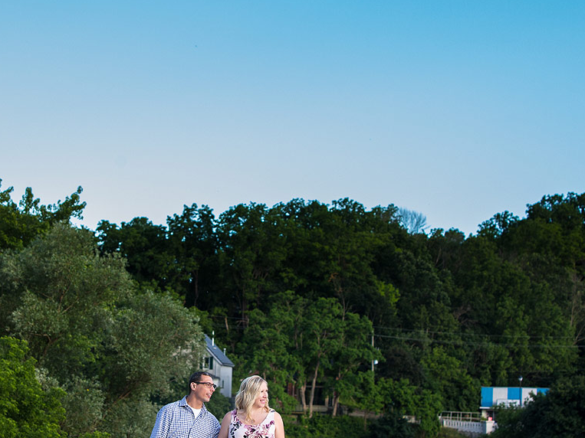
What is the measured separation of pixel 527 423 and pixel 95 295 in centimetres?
2400

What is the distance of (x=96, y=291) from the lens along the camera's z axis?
85.4 ft

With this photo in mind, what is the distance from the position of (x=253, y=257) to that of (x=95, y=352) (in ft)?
131

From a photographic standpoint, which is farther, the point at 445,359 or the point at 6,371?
the point at 445,359

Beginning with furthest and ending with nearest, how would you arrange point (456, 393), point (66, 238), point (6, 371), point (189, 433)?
point (456, 393) → point (66, 238) → point (6, 371) → point (189, 433)

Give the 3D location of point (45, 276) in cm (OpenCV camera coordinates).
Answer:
(-721, 167, 2575)

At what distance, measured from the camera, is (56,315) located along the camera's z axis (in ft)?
81.1

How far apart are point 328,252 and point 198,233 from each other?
997 centimetres

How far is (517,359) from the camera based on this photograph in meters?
64.9

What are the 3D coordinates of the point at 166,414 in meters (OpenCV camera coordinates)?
(-0.83, 1.30, 5.90)

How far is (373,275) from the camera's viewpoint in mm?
69143

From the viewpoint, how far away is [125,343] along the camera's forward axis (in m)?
26.2

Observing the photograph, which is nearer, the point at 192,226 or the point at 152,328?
the point at 152,328

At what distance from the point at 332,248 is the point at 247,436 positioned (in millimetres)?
62229

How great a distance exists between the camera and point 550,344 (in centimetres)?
6509

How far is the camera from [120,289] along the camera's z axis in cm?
2676

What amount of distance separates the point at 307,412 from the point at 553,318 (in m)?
22.3

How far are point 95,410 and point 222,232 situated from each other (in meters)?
45.4

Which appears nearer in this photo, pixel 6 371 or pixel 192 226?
pixel 6 371

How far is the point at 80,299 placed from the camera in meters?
25.9

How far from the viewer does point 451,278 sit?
237 feet

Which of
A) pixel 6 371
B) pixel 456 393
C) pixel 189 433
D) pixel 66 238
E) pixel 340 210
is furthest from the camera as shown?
pixel 340 210

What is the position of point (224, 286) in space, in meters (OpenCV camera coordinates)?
(-5.18, 5.09, 67.73)
